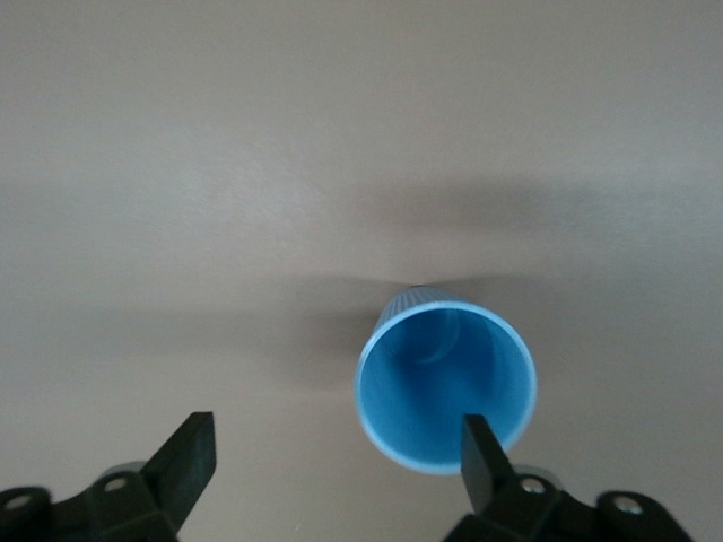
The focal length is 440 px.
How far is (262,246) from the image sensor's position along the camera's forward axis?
288mm

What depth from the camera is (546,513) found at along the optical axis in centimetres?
9.6

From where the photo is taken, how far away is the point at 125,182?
0.282 m

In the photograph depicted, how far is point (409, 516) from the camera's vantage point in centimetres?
32.2

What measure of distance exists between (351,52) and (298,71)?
0.035m

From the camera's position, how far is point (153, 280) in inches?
11.55

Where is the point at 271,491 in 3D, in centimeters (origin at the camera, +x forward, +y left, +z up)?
(32.0, 6.9, -15.9)

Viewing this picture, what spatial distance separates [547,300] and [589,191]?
7.5 cm

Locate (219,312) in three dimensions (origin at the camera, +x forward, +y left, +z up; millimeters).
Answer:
(297, 99, -25)

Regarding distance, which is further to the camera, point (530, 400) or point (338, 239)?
point (338, 239)

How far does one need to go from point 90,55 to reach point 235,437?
268 millimetres

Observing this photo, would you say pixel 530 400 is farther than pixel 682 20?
No

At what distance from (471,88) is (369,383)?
7.39 inches

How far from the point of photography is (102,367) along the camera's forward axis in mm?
305

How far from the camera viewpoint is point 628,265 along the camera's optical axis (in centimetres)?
28.7

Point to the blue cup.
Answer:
(446, 390)

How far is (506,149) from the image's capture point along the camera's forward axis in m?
0.275
